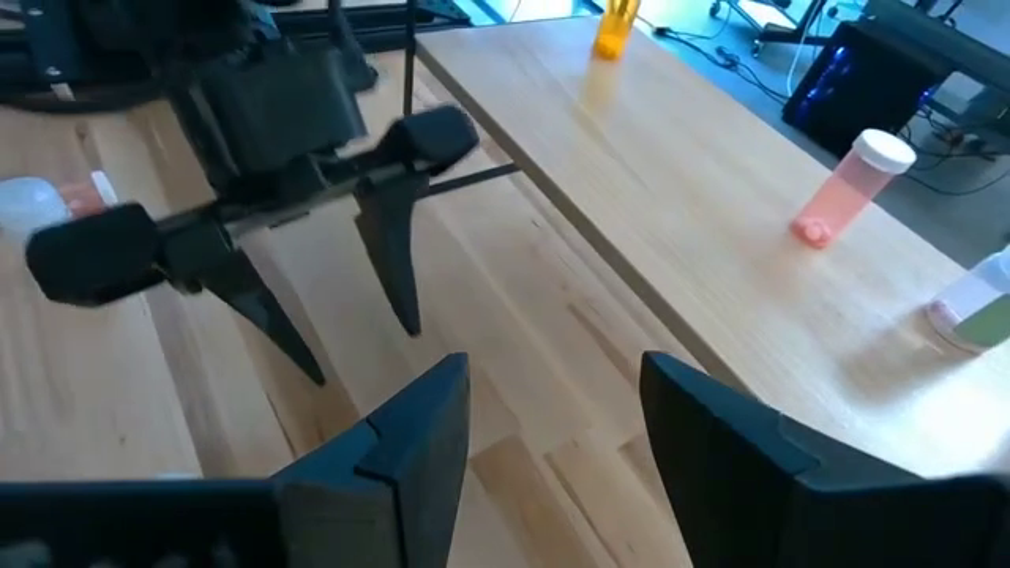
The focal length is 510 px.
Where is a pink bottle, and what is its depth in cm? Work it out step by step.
Pixel: (878, 158)
Opposite edges: (832, 173), (867, 203)
Size in pixels = √((867 - 832)² + (203 - 173)²) = 46 px
Physical size ≈ 2.3 cm
Depth = focal length · physical size / size in pixels = 510 · 2.3 / 46 = 25.5 cm
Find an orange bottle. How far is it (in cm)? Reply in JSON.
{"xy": [611, 37], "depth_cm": 37.6}
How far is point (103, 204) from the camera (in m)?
0.381
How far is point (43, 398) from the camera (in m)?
0.290
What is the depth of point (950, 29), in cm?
239.5
